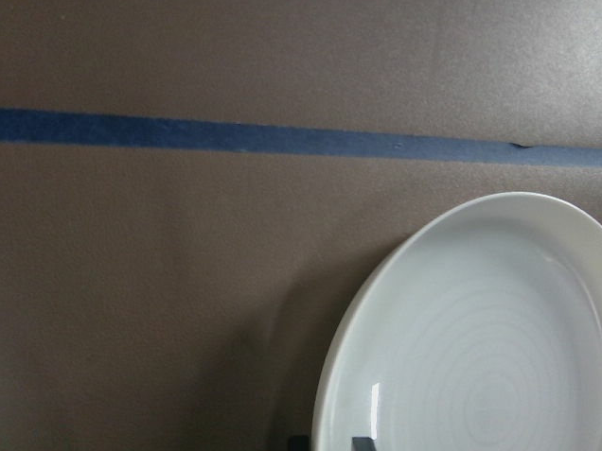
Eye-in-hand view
In camera coordinates, the surface at (x=469, y=34) has a depth of 202 millimetres.
Relative to the camera, the surface at (x=383, y=209) is deeper than the surface at (x=142, y=109) by 34 millimetres.
Given the surface at (x=291, y=386) and the surface at (x=65, y=334), the farther one from the lens is the surface at (x=291, y=386).
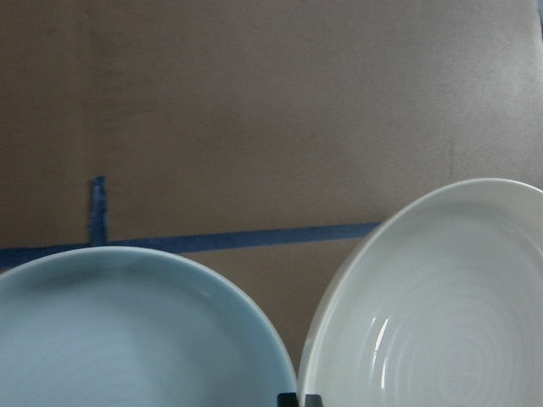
In camera coordinates, the surface at (x=503, y=89) has a depth of 330 millimetres.
Relative to the camera, the surface at (x=309, y=179) is deeper than the surface at (x=22, y=103) by 56 millimetres.
Given the surface at (x=411, y=181) and the surface at (x=97, y=204), the farther one from the lens is the surface at (x=411, y=181).
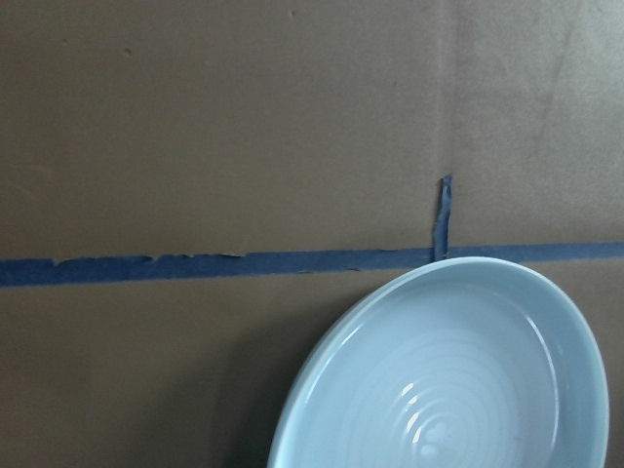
In camera coordinates, the blue-grey plate located at (x=458, y=381) has a depth of 218 millimetres.
Given the surface at (x=489, y=94) and the surface at (x=39, y=305), the farther one from the lens is the surface at (x=489, y=94).
